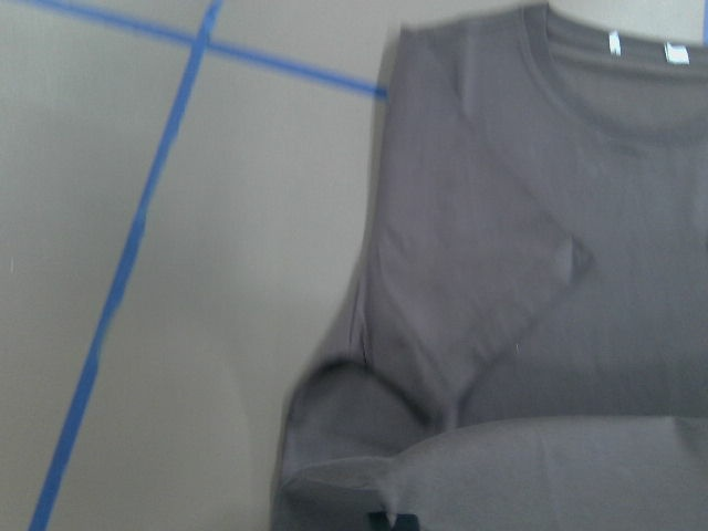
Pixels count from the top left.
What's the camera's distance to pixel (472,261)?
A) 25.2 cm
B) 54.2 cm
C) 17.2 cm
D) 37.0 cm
D) 37.0 cm
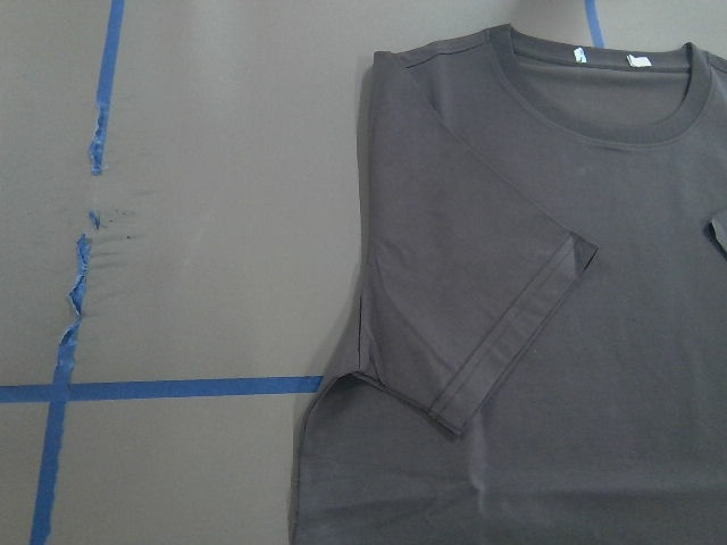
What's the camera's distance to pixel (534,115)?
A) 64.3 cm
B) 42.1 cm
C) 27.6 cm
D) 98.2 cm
B) 42.1 cm
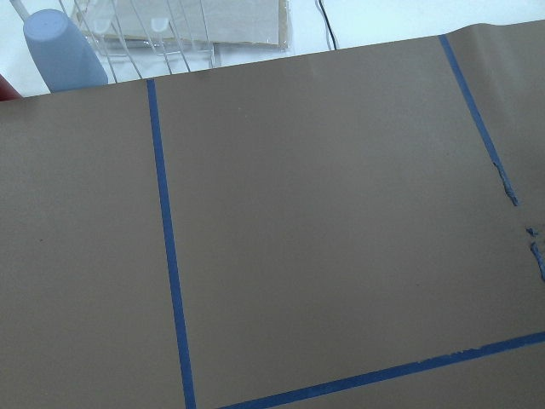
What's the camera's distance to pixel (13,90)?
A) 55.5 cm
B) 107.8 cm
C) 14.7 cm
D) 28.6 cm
A) 55.5 cm
